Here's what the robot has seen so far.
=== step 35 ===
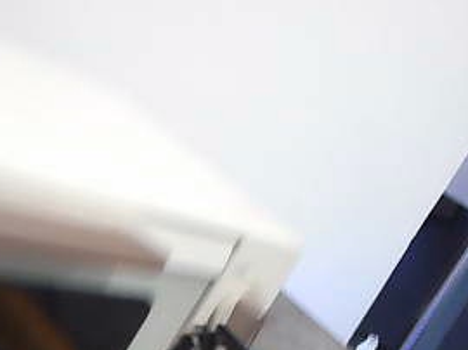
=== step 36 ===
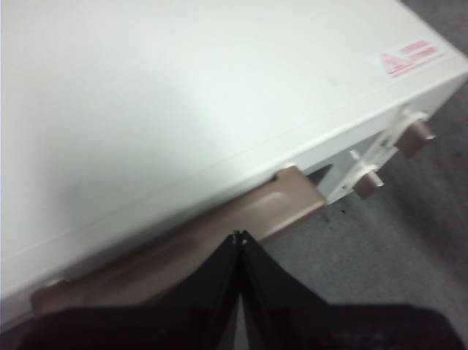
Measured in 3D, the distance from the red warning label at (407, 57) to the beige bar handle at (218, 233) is 0.5 feet.
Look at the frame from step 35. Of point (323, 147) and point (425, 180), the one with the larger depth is point (425, 180).
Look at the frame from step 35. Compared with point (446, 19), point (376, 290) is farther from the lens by 0.9 feet.
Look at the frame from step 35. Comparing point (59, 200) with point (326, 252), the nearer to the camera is point (59, 200).
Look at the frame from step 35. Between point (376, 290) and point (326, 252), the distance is 0.7 feet.
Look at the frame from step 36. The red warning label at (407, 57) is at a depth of 0.7 feet.
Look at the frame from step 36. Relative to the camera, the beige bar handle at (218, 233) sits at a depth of 0.5 feet.
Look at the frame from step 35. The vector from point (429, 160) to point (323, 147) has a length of 1.0 feet.
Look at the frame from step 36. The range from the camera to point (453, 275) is 1.2 feet.
